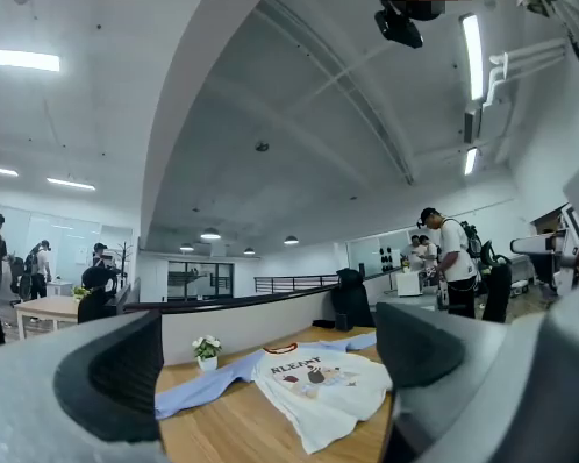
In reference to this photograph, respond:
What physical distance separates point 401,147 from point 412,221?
2428 mm

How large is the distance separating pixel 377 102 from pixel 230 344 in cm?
326.9

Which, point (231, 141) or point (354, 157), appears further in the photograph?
point (354, 157)

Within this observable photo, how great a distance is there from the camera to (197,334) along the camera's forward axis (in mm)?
669

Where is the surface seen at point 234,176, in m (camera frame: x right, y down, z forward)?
(-1.301, -1.324, 3.922)

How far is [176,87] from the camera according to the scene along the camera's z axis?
700 millimetres

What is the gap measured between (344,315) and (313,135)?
9.900 ft

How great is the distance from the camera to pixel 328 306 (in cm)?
143.4

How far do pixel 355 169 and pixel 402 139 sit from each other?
1.386 m

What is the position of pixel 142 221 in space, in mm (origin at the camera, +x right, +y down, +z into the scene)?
(-2900, -180, 2786)

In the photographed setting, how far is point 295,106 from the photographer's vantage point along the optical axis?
235.5cm

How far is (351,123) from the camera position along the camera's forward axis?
2744 millimetres

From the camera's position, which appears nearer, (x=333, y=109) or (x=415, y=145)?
(x=333, y=109)

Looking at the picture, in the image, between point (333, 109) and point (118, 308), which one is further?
point (333, 109)

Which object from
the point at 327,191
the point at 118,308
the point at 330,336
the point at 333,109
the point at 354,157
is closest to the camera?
the point at 118,308

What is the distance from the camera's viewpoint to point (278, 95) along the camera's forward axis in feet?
7.019

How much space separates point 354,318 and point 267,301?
0.815m

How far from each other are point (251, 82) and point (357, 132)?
2082 mm

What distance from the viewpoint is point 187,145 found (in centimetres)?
274.7

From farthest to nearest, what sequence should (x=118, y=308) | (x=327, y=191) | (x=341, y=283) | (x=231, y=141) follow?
1. (x=327, y=191)
2. (x=231, y=141)
3. (x=341, y=283)
4. (x=118, y=308)

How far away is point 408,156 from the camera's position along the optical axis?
3.522 meters

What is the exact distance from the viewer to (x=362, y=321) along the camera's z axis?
1.398 metres

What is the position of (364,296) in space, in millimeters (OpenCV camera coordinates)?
(721, 614, 1584)
